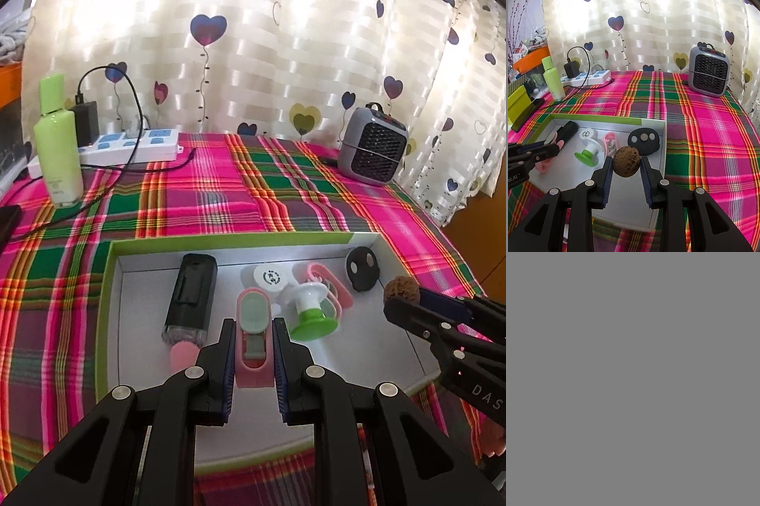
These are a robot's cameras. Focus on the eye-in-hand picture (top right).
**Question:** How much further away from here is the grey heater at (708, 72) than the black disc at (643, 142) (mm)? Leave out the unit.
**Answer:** 76

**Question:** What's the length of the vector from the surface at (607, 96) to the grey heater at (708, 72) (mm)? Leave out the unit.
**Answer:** 277

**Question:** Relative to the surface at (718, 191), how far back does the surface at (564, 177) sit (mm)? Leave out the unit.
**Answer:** 33

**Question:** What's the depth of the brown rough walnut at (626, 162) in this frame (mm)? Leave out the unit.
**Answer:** 108

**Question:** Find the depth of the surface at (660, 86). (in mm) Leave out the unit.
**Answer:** 327

